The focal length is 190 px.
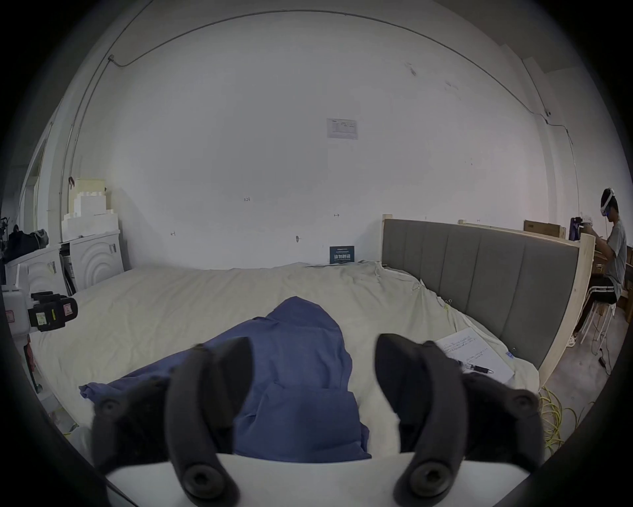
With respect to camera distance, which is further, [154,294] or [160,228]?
[160,228]

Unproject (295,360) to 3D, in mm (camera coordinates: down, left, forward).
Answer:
(248, 49, 392)

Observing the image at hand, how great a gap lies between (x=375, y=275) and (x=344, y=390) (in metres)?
0.701

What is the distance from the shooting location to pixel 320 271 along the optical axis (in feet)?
3.573

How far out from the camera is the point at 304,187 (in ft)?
3.970

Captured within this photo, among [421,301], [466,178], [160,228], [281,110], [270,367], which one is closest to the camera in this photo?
[270,367]

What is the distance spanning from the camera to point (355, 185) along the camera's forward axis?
123.6 centimetres

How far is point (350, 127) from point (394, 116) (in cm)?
40.1

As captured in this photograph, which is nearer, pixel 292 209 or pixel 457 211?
pixel 292 209

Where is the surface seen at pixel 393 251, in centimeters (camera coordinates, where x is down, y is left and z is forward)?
(-1.8, -45.2, 104.5)

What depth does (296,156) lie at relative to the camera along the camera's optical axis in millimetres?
1162

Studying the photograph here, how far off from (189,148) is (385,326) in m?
1.641

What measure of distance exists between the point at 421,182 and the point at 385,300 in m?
1.109

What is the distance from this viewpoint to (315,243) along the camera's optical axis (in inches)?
50.75

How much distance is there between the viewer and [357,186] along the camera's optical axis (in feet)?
4.063

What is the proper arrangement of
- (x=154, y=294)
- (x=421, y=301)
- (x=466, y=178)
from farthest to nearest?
(x=466, y=178) > (x=154, y=294) > (x=421, y=301)

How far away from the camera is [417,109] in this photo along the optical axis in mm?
1125

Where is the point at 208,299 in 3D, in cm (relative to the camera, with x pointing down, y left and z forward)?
(19.2, 46.1, 69.8)

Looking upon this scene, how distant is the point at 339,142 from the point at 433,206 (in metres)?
0.900

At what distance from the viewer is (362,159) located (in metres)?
1.202

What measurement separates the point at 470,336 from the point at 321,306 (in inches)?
19.76

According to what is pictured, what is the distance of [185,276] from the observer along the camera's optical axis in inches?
38.16

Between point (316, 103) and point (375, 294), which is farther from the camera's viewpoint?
point (316, 103)
